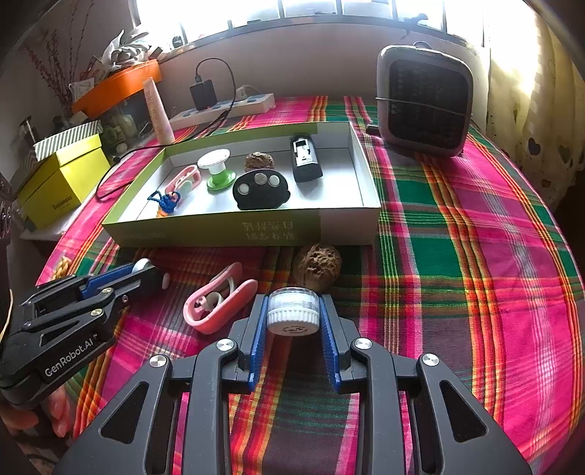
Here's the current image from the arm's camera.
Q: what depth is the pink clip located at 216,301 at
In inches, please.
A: 5.0
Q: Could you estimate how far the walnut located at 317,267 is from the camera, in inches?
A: 4.8
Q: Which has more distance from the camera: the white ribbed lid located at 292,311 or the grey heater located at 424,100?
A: grey heater
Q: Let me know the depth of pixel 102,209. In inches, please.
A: 10.1
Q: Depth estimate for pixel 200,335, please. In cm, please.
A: 12.6
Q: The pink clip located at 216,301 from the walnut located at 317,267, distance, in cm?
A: 6.3
